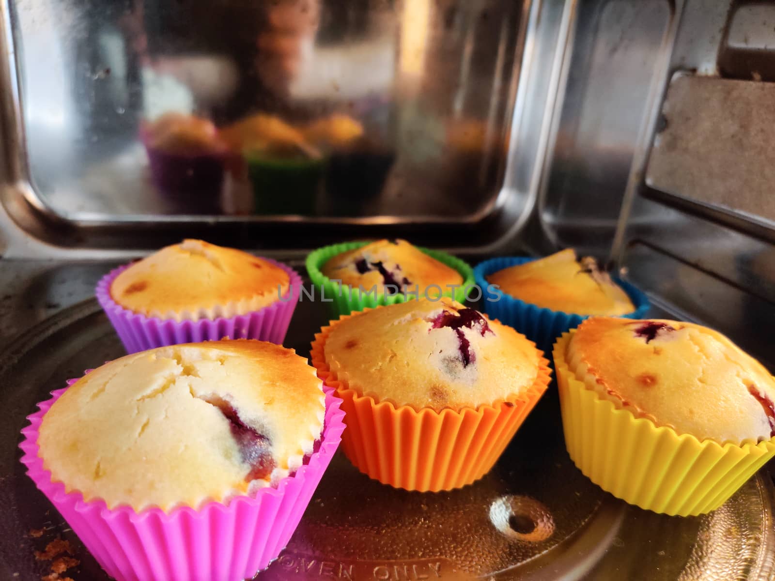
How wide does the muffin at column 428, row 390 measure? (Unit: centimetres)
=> 6.7cm.
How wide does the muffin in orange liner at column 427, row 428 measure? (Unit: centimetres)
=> 5.7cm.
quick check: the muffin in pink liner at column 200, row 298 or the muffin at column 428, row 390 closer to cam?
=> The muffin.
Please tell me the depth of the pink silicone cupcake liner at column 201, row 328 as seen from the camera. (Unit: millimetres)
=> 256mm.
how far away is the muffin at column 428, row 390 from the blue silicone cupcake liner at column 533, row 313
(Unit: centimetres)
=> 8.3cm.
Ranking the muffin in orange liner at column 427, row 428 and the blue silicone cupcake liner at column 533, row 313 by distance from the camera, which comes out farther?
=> The blue silicone cupcake liner.
